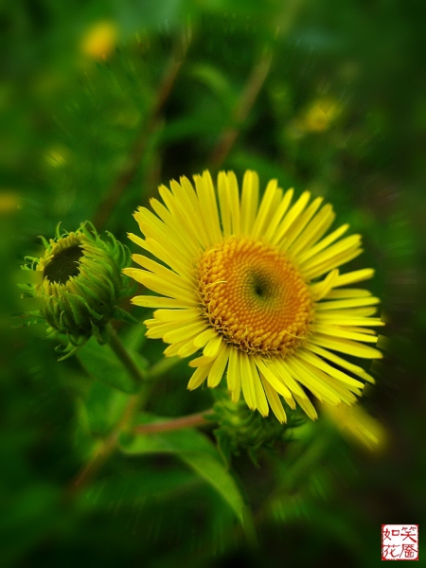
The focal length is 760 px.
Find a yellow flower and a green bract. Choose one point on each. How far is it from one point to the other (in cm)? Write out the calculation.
Yellow flower: pixel (257, 291), depth ≈ 10.2 cm
Green bract: pixel (81, 284), depth ≈ 8.8 cm
Difference across the image ≈ 2.1 cm
Depth difference = 10.2 - 8.8 = 1.4 cm
Total distance = sqrt(difference across the image^2 + depth difference^2) = sqrt(2.1^2 + 1.4^2) = 2.5 cm
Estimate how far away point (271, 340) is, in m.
0.097
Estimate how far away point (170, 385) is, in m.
0.117
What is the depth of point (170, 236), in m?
0.095
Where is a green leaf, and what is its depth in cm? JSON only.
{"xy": [192, 458], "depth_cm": 10.0}
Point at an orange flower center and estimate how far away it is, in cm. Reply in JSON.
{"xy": [255, 296], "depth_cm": 10.1}
